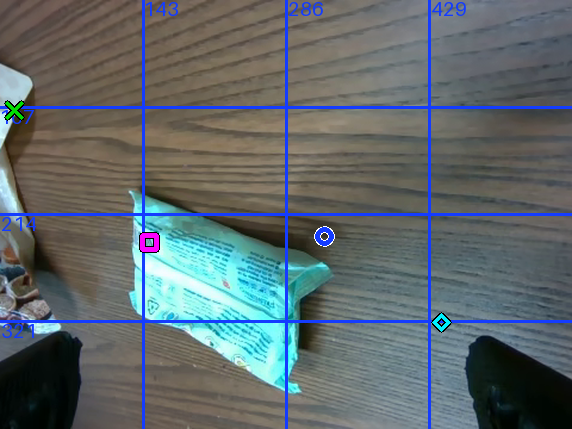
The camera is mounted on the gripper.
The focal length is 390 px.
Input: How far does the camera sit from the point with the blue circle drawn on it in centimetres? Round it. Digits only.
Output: 19
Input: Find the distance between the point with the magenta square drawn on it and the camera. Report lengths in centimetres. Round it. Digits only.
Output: 21
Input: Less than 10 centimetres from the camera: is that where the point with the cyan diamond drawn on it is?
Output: no
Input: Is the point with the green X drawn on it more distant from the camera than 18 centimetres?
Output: yes
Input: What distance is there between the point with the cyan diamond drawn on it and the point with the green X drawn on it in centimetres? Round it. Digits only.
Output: 28
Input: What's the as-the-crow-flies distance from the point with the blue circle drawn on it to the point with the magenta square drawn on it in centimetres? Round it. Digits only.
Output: 10
